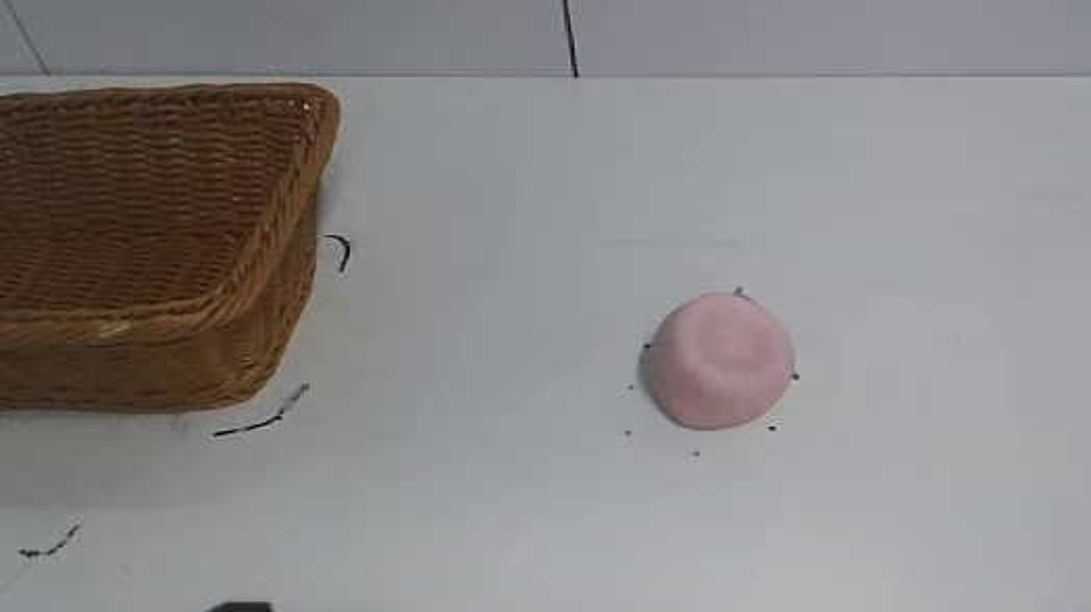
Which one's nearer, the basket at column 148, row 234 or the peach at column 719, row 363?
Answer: The peach.
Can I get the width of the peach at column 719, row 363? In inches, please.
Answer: 2.6 in.
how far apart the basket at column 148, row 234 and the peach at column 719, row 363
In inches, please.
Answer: 13.5 in.
